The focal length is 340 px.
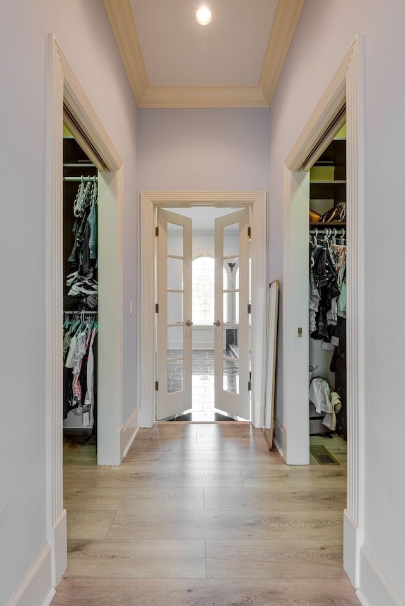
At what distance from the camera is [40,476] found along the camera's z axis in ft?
4.24

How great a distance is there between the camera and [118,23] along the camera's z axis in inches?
88.6

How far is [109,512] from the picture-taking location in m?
1.86

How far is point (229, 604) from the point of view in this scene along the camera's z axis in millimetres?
1285

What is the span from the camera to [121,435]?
2.47 meters

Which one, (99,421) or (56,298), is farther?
(99,421)

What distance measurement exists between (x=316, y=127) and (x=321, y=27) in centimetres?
49

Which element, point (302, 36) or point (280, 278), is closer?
point (302, 36)

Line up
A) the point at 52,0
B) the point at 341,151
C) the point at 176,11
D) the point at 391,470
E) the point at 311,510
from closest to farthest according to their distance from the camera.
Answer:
the point at 391,470 < the point at 52,0 < the point at 311,510 < the point at 176,11 < the point at 341,151

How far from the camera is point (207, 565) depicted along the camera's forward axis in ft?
4.83

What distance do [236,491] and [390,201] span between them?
5.86 ft

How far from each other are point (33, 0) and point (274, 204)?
213 centimetres

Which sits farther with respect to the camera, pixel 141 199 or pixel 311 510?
pixel 141 199

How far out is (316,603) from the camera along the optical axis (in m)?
1.29

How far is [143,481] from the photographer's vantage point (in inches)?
86.1

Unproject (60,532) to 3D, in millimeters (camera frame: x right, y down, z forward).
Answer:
(-586, 948, 1408)

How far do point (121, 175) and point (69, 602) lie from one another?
8.04 ft

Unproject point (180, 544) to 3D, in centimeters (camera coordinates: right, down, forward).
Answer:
(-10, 114, 161)

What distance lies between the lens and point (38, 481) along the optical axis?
4.20 feet

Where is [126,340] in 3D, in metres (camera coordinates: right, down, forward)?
(-0.60, 0.30, 2.71)

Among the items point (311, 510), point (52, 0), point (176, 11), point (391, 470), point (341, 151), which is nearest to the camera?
point (391, 470)

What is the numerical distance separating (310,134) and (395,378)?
150 centimetres

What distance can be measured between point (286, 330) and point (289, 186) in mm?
1043
